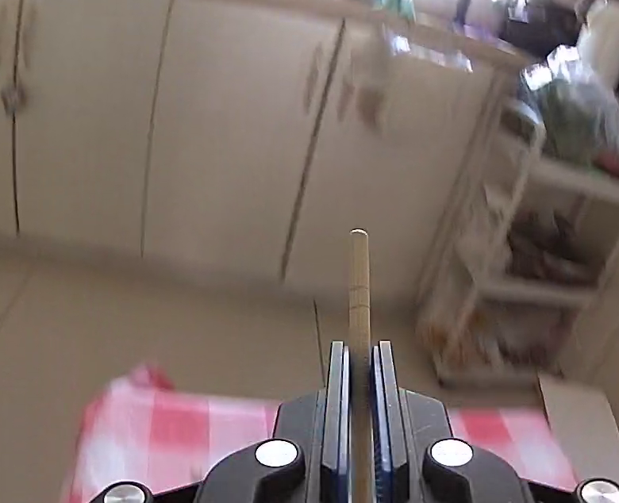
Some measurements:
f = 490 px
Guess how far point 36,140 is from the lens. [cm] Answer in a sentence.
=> The distance between the lens and point 36,140 is 102.1 centimetres.
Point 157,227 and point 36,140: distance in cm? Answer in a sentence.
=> The vector from point 157,227 to point 36,140 has a length of 37.9 centimetres.
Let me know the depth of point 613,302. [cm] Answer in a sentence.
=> From the lens, point 613,302 is about 99.9 centimetres away.
